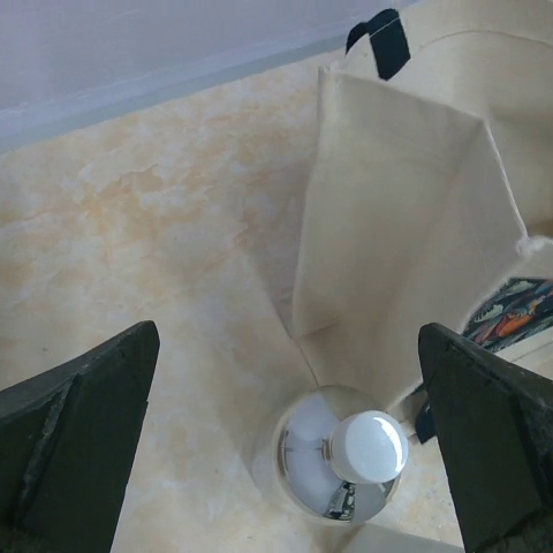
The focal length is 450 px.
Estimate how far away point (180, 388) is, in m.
0.349
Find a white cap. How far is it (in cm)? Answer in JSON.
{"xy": [368, 440], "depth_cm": 19.4}
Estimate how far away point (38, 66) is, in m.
0.394
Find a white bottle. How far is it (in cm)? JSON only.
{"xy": [330, 460], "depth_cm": 20.7}
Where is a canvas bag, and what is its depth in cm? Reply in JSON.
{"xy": [535, 198], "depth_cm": 40.6}
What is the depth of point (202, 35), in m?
0.461
